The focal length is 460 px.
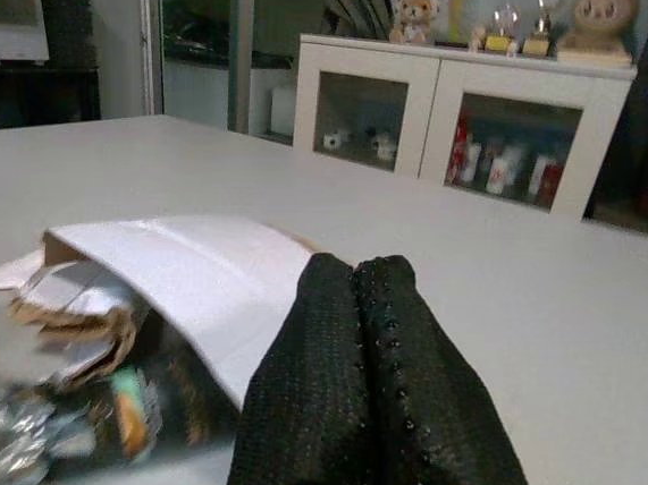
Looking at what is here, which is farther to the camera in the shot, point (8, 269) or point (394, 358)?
point (8, 269)

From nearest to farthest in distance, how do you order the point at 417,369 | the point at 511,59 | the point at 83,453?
the point at 417,369 < the point at 83,453 < the point at 511,59

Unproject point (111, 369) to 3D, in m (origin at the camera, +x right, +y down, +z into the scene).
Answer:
(-0.088, 0.053, 0.190)

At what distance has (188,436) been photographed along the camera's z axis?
0.623 feet

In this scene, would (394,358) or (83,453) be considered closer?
(394,358)

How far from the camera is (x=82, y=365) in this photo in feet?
0.611

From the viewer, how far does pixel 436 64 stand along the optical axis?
96.0 cm

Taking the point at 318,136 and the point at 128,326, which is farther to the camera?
the point at 318,136

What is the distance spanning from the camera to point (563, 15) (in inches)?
40.22

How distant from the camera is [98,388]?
181mm

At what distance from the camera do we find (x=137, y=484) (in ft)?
0.574

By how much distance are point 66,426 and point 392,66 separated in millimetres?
989

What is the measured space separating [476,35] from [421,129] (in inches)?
11.56

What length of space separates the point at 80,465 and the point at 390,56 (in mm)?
997

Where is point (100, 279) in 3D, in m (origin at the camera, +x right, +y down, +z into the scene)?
(-0.105, 0.017, 0.213)

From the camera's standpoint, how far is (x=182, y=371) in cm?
19.6

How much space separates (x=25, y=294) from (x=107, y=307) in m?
0.037

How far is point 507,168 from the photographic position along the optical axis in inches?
39.53

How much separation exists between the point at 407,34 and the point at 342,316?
1262 millimetres

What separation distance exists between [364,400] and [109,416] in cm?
15.2

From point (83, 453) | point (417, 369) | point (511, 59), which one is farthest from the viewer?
point (511, 59)

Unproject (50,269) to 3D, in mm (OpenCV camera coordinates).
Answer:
(-130, 13, 215)

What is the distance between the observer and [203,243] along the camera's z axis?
0.799 feet
